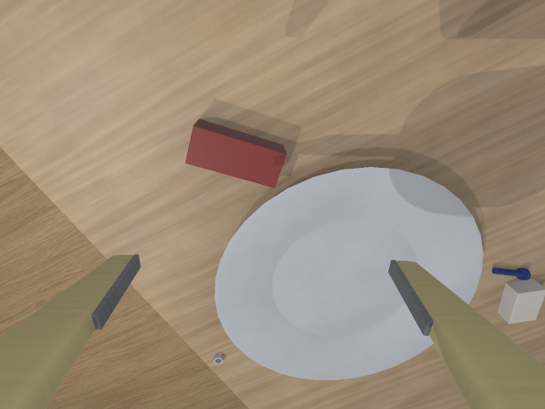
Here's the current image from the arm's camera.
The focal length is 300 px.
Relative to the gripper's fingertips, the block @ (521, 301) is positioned 241 mm right, 144 mm down and 132 mm forward.
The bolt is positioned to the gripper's right.
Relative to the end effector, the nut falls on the left.
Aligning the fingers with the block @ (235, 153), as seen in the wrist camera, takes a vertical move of 9 mm up.
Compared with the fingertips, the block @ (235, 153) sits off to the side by 21 mm left.
